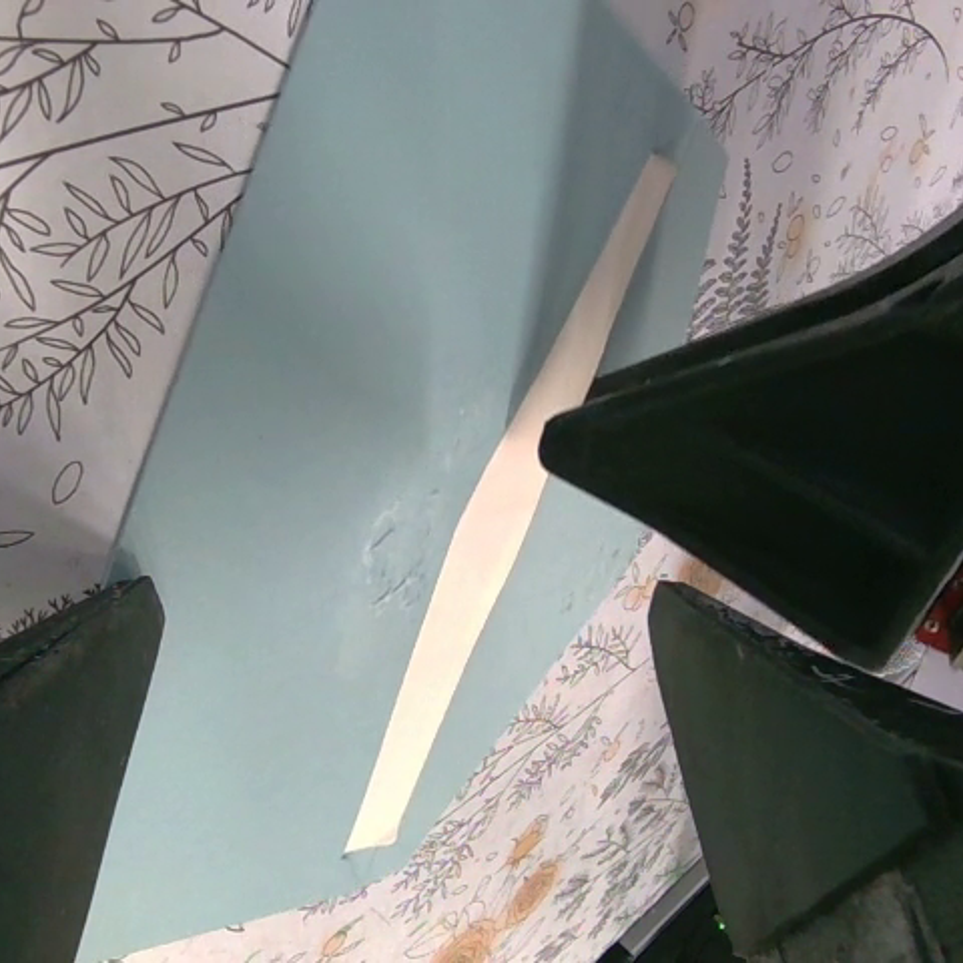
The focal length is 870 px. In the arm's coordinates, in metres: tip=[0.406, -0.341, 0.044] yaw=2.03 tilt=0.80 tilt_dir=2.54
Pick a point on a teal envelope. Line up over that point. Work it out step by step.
Teal envelope: at (474, 119)
Spot straight below the gripper: (288, 527)
Error right in the picture ≈ 0.045 m
Error up in the picture ≈ 0.071 m
Picture right, in the arm's axes = (cos(yaw), sin(yaw)) = (cos(2.03), sin(2.03)) = (-0.443, 0.896)
Picture up, in the arm's axes = (-sin(yaw), cos(yaw)) = (-0.896, -0.443)
Move = error right × picture right + error up × picture up = 0.045 × (-0.443, 0.896) + 0.071 × (-0.896, -0.443) = (-0.084, 0.009) m
Goal = tip + move = (0.406, -0.341) + (-0.084, 0.009) = (0.322, -0.332) m
Distance to move = √((-0.084)² + 0.009²) = 0.084 m
Lined up before the move (within 0.02 m)? 0.084 ≥ 0.02, so no
